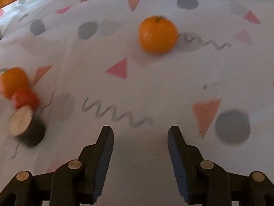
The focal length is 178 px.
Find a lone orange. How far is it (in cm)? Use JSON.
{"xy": [158, 34], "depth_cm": 16.5}
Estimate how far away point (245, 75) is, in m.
0.147
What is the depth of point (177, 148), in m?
0.092
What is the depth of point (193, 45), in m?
0.180
